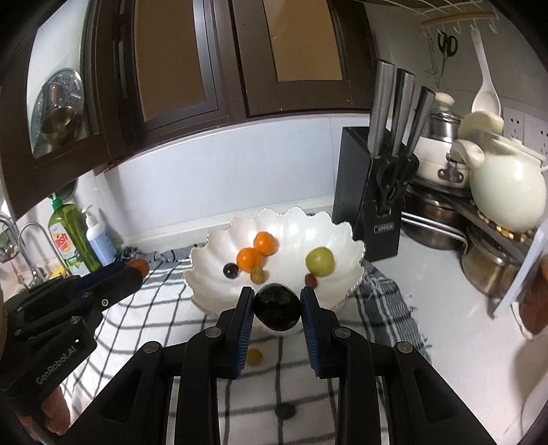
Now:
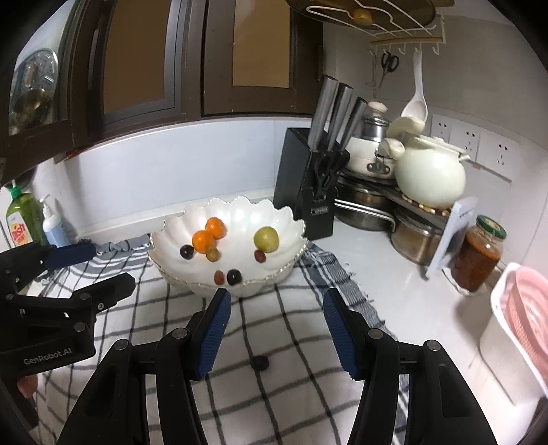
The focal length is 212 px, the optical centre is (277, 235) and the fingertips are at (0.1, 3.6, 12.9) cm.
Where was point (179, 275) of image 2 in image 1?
[220, 297]
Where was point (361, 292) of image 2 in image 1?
[420, 334]
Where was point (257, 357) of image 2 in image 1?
[285, 404]
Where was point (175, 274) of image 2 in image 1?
[215, 295]
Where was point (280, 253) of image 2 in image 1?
[334, 279]
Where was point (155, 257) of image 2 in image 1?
[191, 279]
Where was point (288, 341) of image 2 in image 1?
[323, 390]
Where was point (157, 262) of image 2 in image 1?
[192, 284]
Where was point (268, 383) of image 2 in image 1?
[289, 433]
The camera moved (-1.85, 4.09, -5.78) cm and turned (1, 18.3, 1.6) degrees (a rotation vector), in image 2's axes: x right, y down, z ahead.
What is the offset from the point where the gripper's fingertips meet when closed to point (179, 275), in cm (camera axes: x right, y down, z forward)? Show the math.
Match in image 1: (220, 297)
Lens distortion: too large to triangulate
Depth ≈ 33.1 cm
Right of the camera ≈ -16.8 cm
Down from the camera ≈ 6.9 cm
From the fingertips = (right, down, depth) - fingertips = (-16.8, 6.9, 33.1) - (0.1, 3.6, 12.9) = (-16.9, 3.3, 20.2) cm
If I closed now, would that point be between the fingertips? no
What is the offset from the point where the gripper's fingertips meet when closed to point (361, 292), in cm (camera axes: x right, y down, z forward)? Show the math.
Match in image 1: (420, 334)
Lens distortion: too large to triangulate
Depth ≈ 32.0 cm
Right of the camera ≈ 13.9 cm
Down from the camera ≈ 9.3 cm
From the fingertips = (right, down, depth) - fingertips = (13.9, 9.3, 32.0) - (0.1, 3.6, 12.9) = (13.8, 5.7, 19.1) cm
If I closed now, would that point be between the fingertips? no
